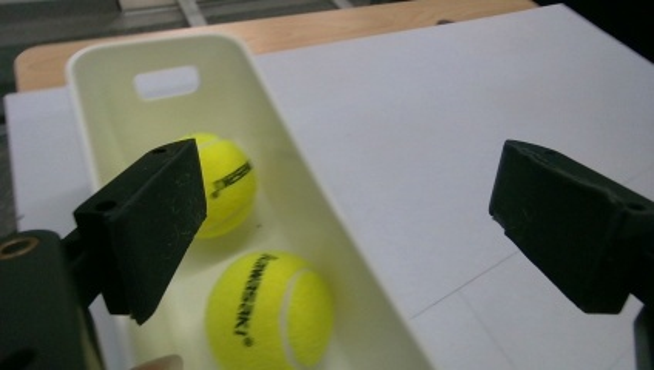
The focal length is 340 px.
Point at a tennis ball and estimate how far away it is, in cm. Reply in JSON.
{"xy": [269, 319], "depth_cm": 15.7}
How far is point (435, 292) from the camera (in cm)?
23.7
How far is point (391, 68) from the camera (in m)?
0.39
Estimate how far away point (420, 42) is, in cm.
44.0
